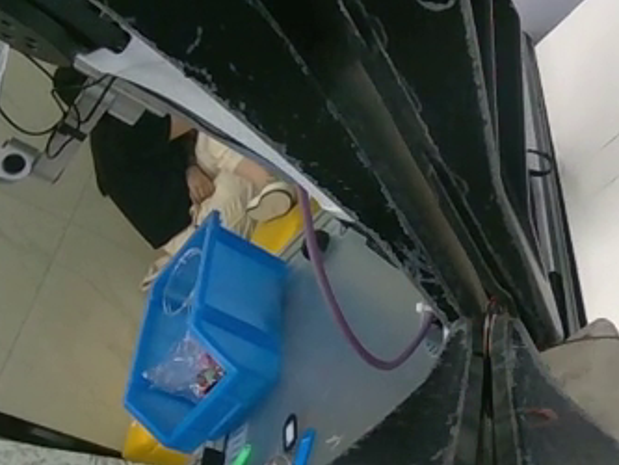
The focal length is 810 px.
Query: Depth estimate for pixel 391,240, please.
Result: roughly 15 centimeters
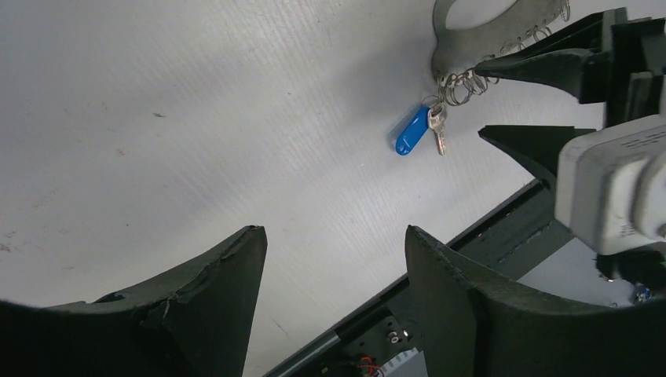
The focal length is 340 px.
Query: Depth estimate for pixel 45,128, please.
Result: roughly 21 centimeters
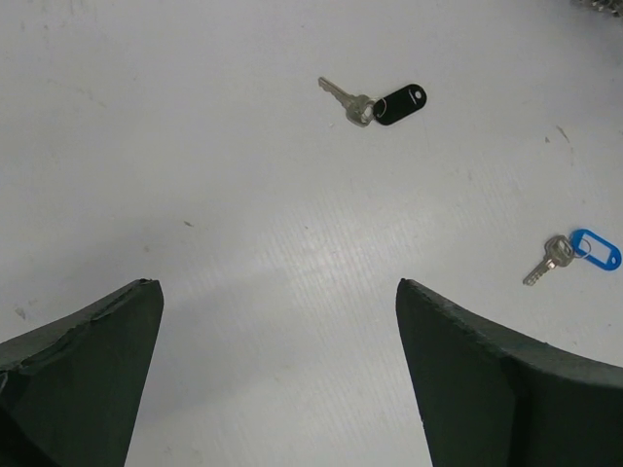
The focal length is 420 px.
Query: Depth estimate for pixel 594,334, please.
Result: roughly 36 centimeters
